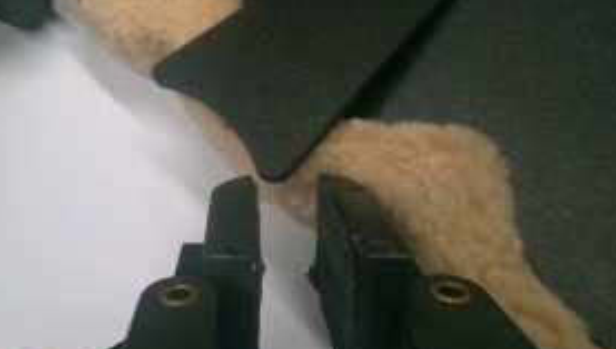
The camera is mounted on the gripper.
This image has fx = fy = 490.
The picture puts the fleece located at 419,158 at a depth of 101 mm.
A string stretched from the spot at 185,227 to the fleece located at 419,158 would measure 73 mm.
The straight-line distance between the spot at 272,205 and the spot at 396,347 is 56 mm.
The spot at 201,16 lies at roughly 131 mm from the camera.
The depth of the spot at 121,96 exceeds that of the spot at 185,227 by 30 mm.
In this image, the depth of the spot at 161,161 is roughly 154 mm.
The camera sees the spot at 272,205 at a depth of 125 mm.
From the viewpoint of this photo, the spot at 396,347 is 78 mm away.
